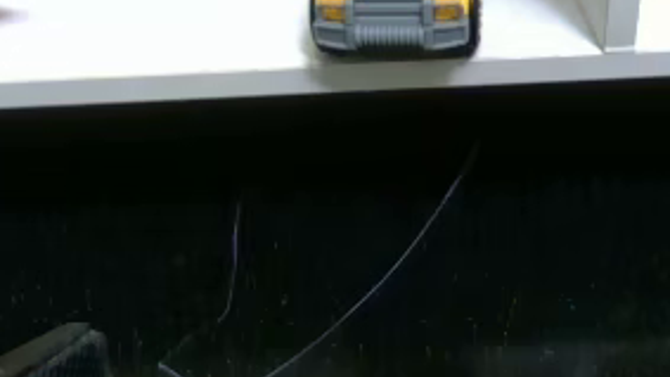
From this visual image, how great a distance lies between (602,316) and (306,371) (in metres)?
0.12

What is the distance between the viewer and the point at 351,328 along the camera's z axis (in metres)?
0.32

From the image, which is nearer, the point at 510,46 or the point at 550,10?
the point at 510,46

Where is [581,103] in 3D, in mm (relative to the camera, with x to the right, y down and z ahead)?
(151, -52, 453)

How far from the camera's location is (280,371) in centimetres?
30.6

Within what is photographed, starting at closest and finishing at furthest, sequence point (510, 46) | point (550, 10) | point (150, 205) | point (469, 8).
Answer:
1. point (469, 8)
2. point (510, 46)
3. point (550, 10)
4. point (150, 205)

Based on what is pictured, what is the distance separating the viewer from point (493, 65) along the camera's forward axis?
290mm

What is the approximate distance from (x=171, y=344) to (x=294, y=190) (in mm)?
112

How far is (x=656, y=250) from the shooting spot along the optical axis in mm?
339

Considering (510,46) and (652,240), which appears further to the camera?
(652,240)

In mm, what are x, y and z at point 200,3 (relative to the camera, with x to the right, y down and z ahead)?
(-60, -84, 353)

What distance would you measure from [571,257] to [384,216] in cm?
9.2

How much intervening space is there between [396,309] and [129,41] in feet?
0.52

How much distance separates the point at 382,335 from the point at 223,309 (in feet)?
0.23

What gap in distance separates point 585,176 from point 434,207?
0.08 m

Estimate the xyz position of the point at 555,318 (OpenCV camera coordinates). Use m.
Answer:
(0.092, 0.054, 0.313)

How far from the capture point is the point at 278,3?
34.7 cm

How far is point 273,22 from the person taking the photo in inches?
12.98

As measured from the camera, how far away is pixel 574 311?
31.4 cm

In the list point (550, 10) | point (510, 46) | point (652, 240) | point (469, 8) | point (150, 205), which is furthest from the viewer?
point (150, 205)

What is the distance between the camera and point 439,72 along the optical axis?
11.64 inches

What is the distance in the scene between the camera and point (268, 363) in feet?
1.01
